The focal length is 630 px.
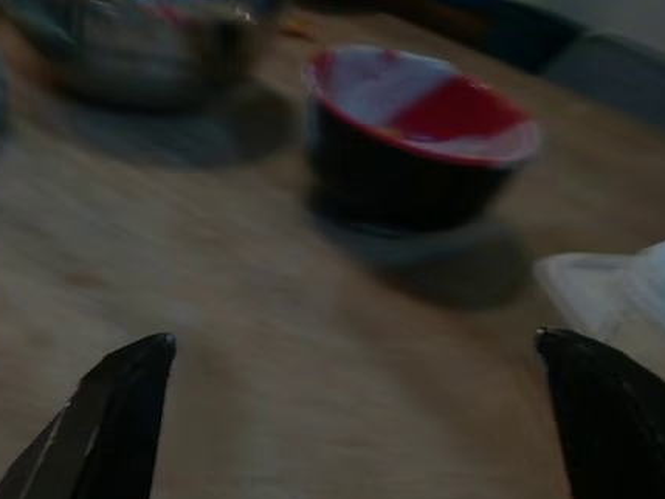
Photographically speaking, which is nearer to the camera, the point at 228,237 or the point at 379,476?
the point at 379,476

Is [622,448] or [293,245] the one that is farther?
[293,245]

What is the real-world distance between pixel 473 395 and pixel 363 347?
0.044m

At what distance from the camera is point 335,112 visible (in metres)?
0.261

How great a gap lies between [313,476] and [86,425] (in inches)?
4.70

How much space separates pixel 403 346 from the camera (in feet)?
0.801

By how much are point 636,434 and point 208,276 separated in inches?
7.30

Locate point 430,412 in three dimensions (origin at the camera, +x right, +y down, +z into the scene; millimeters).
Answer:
(34, 57, 219)

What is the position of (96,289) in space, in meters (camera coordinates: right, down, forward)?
(-0.086, 0.014, 0.220)

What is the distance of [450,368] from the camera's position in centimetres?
24.1

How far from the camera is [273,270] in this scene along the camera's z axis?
258 millimetres

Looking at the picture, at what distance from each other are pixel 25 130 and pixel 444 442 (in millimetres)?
234

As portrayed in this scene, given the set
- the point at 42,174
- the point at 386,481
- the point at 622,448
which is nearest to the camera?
the point at 622,448

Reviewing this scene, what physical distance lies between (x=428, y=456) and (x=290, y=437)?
0.046m

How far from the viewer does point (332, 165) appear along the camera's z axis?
27.6 centimetres

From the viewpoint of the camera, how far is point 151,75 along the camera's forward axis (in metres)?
0.312

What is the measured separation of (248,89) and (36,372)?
264 millimetres

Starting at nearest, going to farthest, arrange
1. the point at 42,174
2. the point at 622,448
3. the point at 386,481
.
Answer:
1. the point at 622,448
2. the point at 386,481
3. the point at 42,174

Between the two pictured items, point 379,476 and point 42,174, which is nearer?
point 379,476

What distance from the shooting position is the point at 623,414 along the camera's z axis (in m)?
0.084

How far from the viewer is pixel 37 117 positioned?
299mm

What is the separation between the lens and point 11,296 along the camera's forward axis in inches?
8.07

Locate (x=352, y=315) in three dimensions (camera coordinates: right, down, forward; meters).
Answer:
(0.007, 0.026, 0.250)
